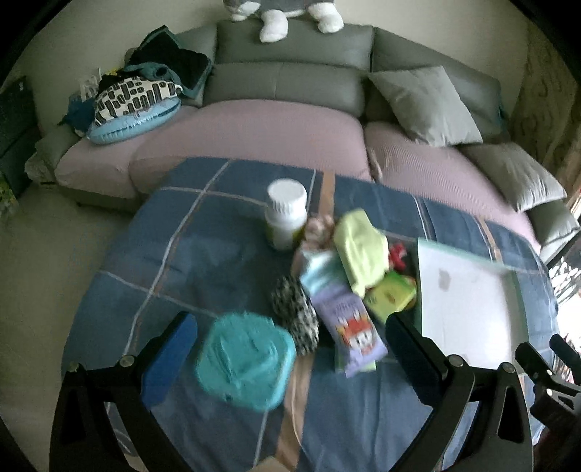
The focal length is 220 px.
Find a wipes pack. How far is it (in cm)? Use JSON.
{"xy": [349, 326], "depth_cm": 22.4}
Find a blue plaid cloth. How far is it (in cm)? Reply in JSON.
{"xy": [203, 261], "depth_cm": 30.7}
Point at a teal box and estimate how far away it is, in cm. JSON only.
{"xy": [243, 359], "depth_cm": 16.5}
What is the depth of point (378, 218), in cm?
37.8
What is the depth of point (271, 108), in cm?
72.1
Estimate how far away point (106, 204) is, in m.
0.725
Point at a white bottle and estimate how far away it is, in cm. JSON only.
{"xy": [287, 217], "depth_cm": 27.9}
